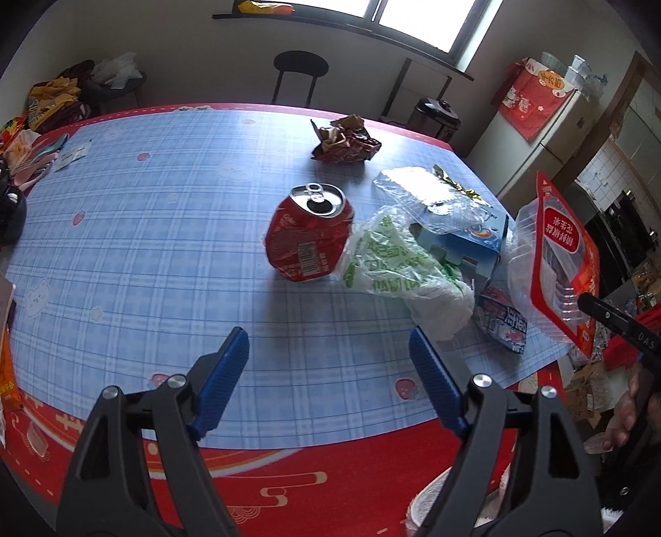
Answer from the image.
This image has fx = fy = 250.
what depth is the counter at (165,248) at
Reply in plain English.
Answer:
The counter at (165,248) sits about 256 mm away.
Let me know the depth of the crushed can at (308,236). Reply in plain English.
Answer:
Its depth is about 230 mm.
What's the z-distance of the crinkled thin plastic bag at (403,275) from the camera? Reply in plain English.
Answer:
The camera is 256 mm from the crinkled thin plastic bag at (403,275).
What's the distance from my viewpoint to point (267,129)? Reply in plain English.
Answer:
435 mm or so.
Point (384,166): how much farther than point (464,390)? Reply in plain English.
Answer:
Roughly 393 mm farther from the camera.
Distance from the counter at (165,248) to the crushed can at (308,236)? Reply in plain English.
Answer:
Roughly 178 mm.
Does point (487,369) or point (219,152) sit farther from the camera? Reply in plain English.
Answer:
It's point (219,152).
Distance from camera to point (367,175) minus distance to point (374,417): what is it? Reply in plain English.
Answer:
205 mm farther.
